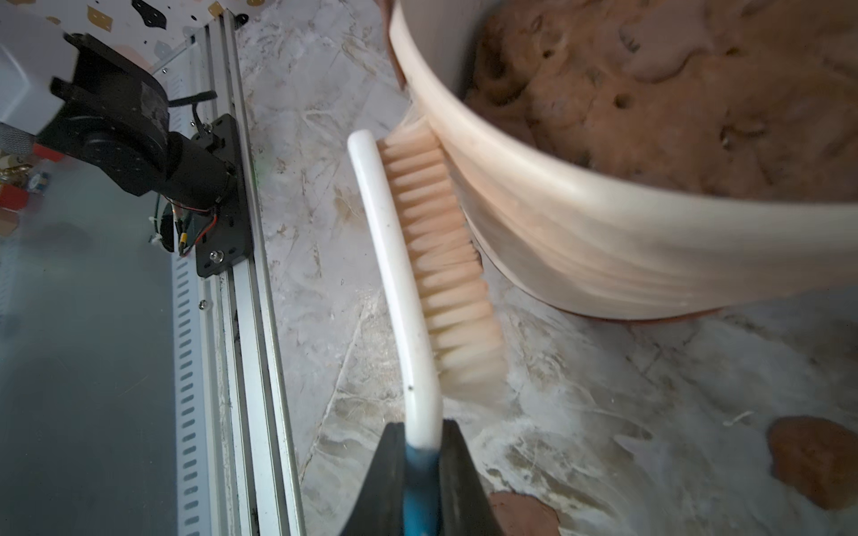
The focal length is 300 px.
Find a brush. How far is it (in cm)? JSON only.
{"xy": [448, 336], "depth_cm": 8.9}
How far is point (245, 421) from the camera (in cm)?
28.3
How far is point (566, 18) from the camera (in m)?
0.151
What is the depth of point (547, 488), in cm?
19.6
